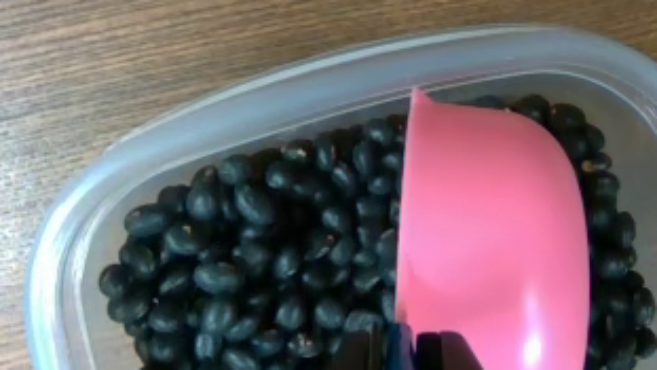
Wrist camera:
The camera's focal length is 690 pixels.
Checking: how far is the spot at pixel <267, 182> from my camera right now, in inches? Somewhere near 7.2 inches.
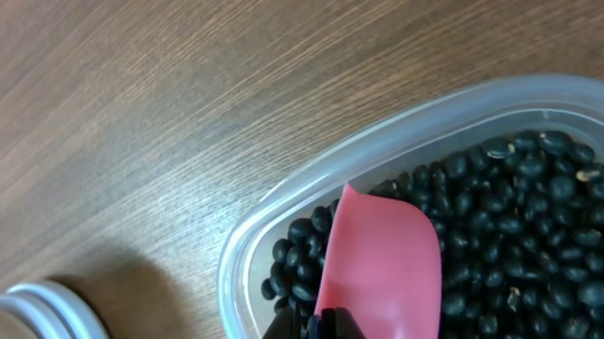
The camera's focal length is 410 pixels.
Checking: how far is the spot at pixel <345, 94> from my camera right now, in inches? Somewhere near 8.3 inches.
